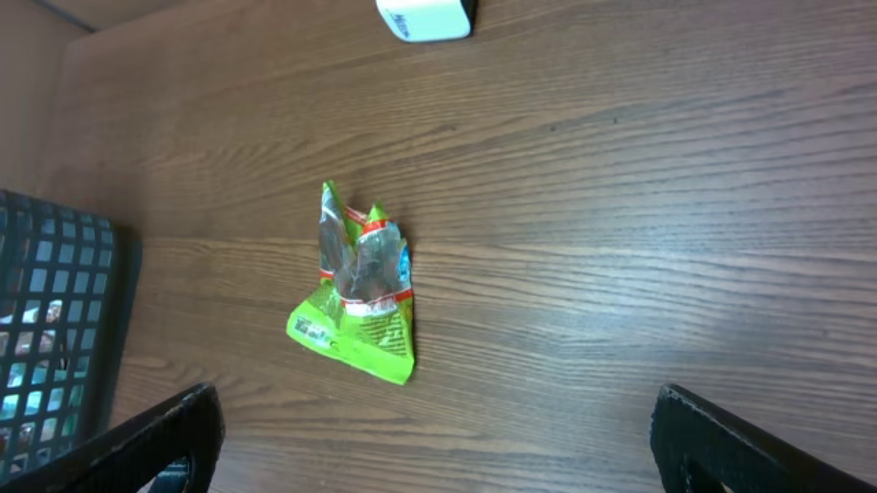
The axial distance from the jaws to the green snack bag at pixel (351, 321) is 0.270 meters.
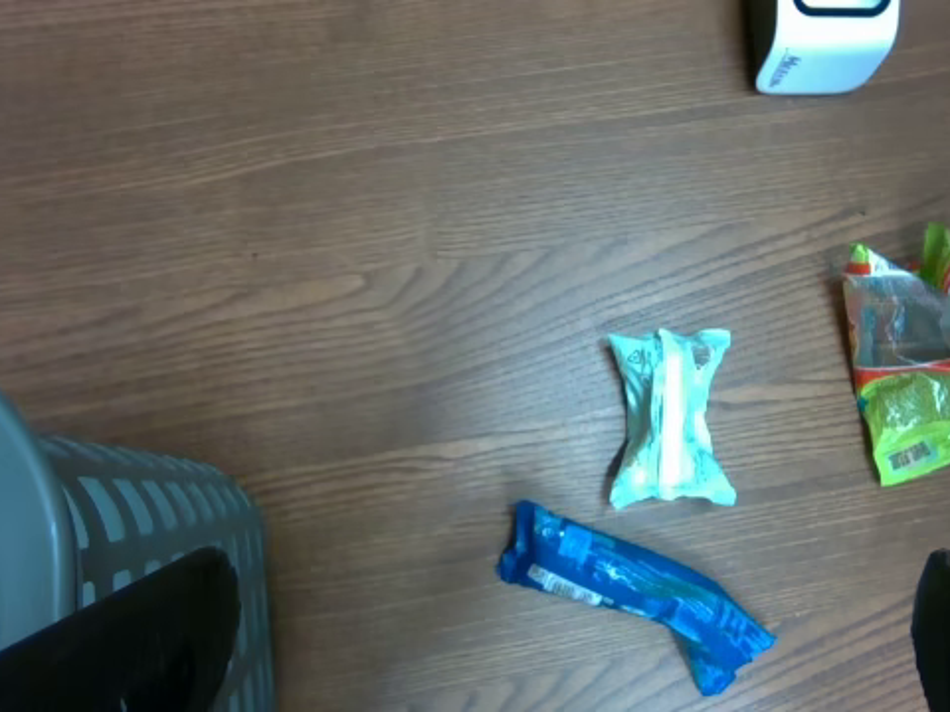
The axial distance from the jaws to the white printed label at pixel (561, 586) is 0.226 meters.
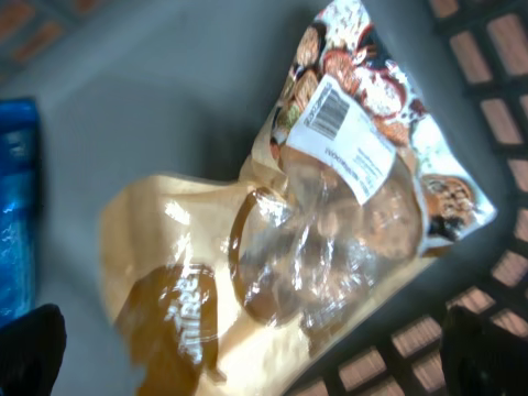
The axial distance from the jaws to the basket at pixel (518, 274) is 0.080 meters.
